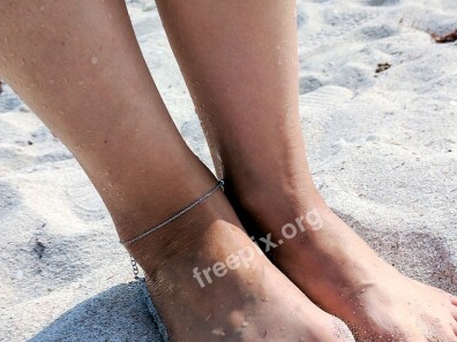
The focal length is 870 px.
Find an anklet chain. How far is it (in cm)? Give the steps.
Position in the image: (165, 223)
Endpoints: (130, 256), (222, 180)
Size in the image = √((222 − 130)² + (256 − 180)²) = 119 px
True size ≈ 7.5 cm
Depth = focal length × true size / size in the image = 870 × 7.5 / 119 = 54.8 cm
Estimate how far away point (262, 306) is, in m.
0.531
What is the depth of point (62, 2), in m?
0.451
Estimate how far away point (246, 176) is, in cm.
55.9
